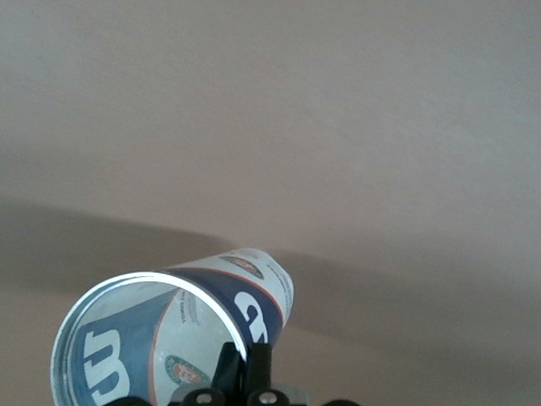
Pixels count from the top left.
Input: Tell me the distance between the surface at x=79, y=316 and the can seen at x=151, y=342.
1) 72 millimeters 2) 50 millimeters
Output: 2)
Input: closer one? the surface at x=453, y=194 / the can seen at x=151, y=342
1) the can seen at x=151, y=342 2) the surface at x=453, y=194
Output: 1)
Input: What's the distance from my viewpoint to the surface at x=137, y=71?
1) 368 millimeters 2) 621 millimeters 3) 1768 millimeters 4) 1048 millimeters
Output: 1)
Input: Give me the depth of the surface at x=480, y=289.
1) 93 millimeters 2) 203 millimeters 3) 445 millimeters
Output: 3)
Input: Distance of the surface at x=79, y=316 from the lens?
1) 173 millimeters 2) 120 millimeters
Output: 1)
